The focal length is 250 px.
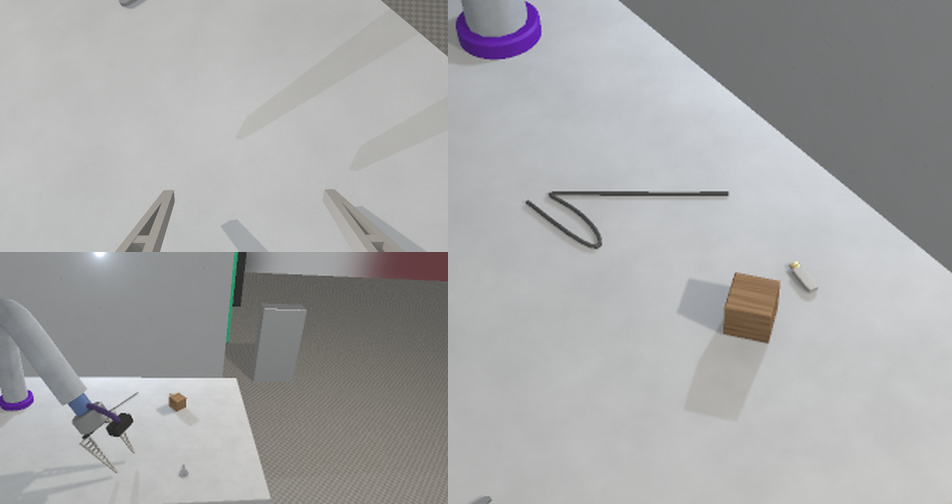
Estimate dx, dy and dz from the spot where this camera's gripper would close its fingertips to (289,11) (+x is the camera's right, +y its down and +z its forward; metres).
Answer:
(0.027, -0.095, 0.037)

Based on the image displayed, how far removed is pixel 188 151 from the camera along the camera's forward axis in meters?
0.128

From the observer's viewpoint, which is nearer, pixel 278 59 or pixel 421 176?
pixel 421 176

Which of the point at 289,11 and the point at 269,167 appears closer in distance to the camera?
the point at 269,167

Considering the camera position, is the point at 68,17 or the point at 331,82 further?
the point at 68,17

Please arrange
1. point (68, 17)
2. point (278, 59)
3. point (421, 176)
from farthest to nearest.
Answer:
point (68, 17), point (278, 59), point (421, 176)

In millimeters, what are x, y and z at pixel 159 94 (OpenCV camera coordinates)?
(-36, -17, 139)

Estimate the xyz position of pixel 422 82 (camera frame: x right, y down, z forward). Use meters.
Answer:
(0.096, -0.021, 0.120)

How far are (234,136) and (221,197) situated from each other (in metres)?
0.030

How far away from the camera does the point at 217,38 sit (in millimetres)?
143

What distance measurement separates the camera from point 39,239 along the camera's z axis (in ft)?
0.414

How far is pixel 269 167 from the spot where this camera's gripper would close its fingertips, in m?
0.021

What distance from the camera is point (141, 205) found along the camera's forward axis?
12.4cm

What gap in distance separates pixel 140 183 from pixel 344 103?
4.33 inches

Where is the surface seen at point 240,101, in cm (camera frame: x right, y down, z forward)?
(0.9, -1.3, 13.1)

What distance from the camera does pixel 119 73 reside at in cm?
14.6

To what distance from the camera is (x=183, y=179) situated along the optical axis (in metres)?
0.124

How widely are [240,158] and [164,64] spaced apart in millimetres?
70

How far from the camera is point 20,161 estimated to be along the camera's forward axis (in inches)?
5.51

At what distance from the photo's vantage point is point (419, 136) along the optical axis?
0.114 metres

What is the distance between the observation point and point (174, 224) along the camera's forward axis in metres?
0.119

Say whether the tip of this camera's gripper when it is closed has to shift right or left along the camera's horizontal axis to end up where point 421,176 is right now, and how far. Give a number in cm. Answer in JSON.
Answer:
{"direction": "right", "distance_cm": 7.7}

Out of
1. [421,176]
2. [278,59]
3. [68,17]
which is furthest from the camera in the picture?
[68,17]

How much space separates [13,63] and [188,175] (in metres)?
0.139

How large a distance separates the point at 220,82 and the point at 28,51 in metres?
0.130

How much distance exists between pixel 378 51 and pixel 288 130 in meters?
0.063
